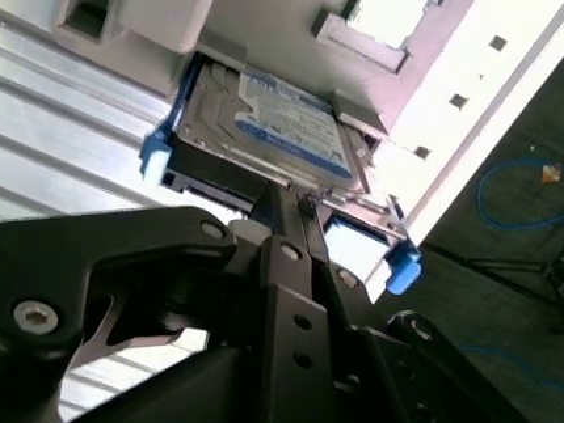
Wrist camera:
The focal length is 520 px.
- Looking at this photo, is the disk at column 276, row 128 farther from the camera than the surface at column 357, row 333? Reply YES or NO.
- YES
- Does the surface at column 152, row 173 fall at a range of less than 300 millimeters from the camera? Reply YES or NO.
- YES
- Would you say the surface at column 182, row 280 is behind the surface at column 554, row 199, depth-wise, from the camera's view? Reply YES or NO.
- NO
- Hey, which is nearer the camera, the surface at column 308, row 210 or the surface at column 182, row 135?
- the surface at column 308, row 210
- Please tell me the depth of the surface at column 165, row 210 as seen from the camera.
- about 113 millimeters
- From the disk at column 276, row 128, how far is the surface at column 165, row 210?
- about 136 millimeters
